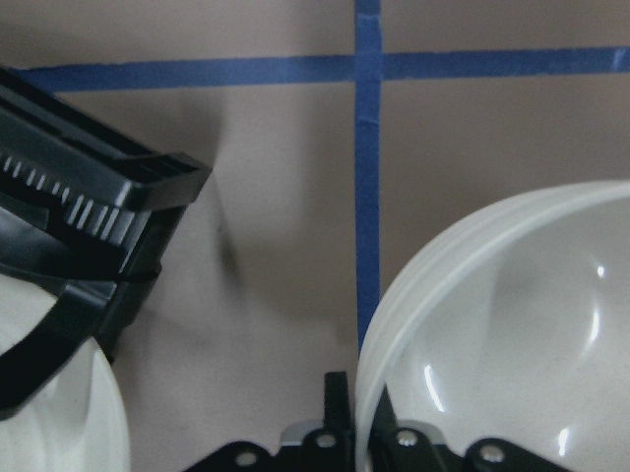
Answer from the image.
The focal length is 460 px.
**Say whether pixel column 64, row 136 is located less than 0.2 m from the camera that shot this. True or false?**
True.

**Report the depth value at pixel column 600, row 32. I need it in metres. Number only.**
0.198

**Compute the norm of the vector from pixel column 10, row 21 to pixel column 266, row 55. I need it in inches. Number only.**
4.2

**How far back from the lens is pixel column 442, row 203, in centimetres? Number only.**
20.9

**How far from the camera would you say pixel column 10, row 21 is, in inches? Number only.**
7.4

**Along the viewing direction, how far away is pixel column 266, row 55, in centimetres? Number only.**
19.5

